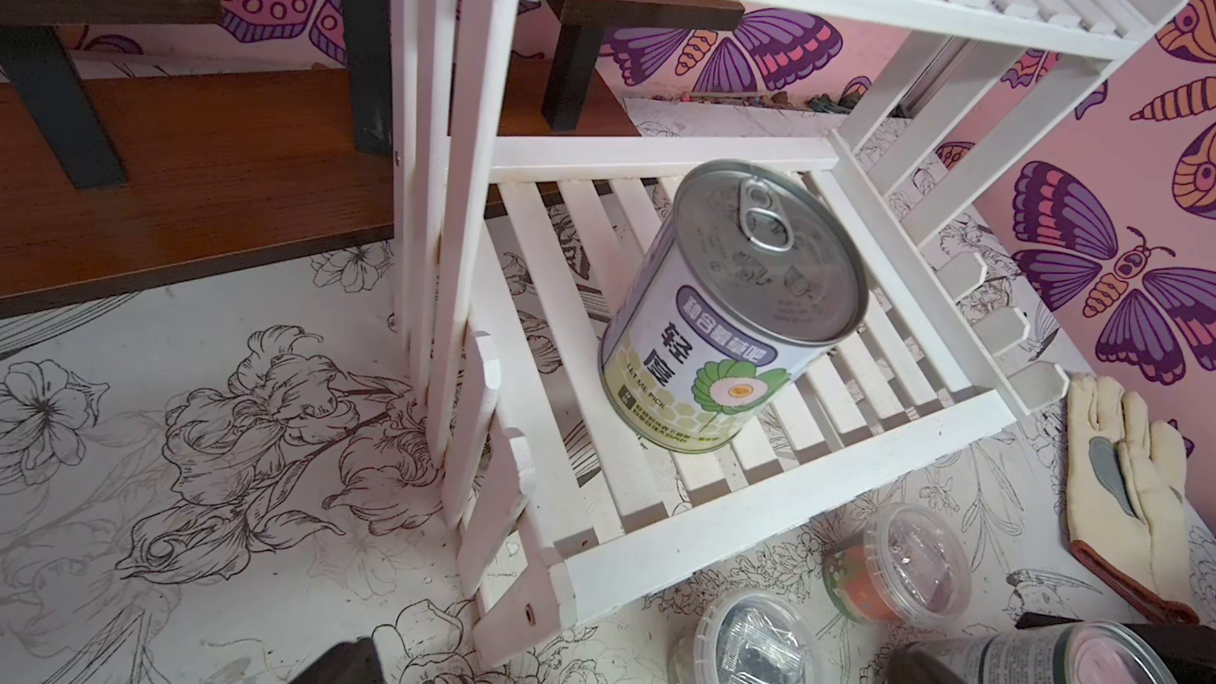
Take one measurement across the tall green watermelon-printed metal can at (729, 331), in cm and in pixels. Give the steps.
Actual span: about 10.8 cm
Edge pixels: (671, 449), (803, 187)
Span in pixels = sqrt((803 - 671)^2 + (449 - 187)^2) = 293 px
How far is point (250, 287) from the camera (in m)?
0.330
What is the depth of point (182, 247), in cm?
31.1
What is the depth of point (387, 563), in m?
0.287
